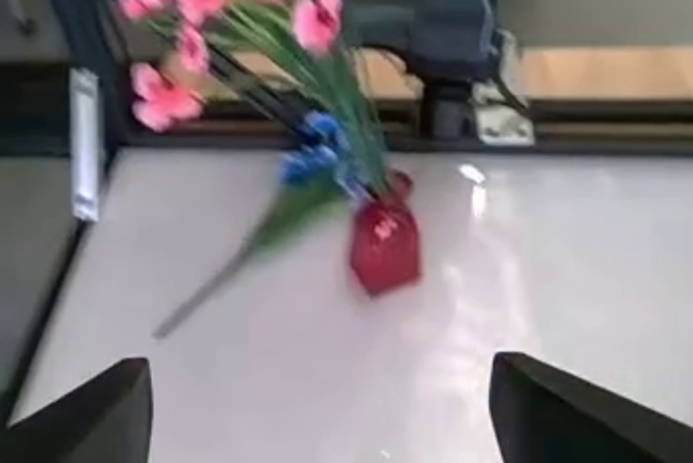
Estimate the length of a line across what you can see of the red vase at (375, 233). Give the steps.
Real size: about 5.6 cm
Opposite edges: (352, 233), (419, 233)
Size in pixels = 419 - 352 = 67 px
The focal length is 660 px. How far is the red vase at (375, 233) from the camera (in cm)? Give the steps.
Depth = focal length * real size / size in pixels = 660 * 5.6 / 67 = 55.2 cm
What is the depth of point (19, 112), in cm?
80.8
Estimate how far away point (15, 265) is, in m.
0.679
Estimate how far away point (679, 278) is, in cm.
56.1
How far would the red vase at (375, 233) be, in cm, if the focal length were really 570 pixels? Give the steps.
Depth = focal length * real size / size in pixels = 570 * 5.6 / 67 = 47.6 cm
